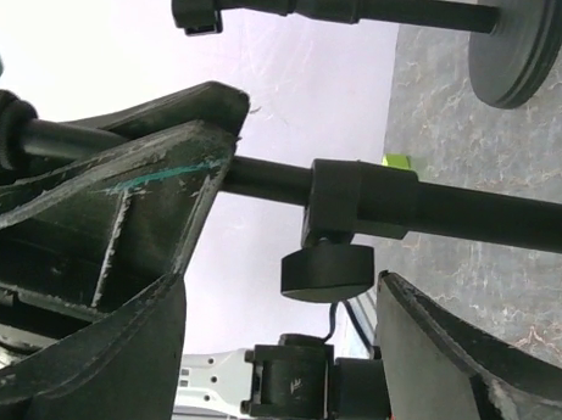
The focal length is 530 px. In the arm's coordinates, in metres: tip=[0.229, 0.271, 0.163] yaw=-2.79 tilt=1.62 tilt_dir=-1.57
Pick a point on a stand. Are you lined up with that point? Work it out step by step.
Stand: pixel (516, 21)
Going straight down, the gripper lands at: (296, 284)
Gap right in the image ≈ 0.054 m
Gap up in the image ≈ 0.214 m
Image right, in the arm's axes = (cos(yaw), sin(yaw)) = (cos(-2.79), sin(-2.79)) = (-0.939, -0.344)
Image up, in the arm's axes = (-sin(yaw), cos(yaw)) = (0.344, -0.939)
Move = gap right * image right + gap up * image up = 0.054 * (-0.939, -0.344) + 0.214 * (0.344, -0.939) = (0.023, -0.220) m
New position = tip + move = (0.229, 0.271) + (0.023, -0.220) = (0.252, 0.051) m
Length of the move = sqrt(0.023^2 + (-0.220)^2) = 0.221 m
Lined up (within 0.02 m)? 0.221 >= 0.02, so no
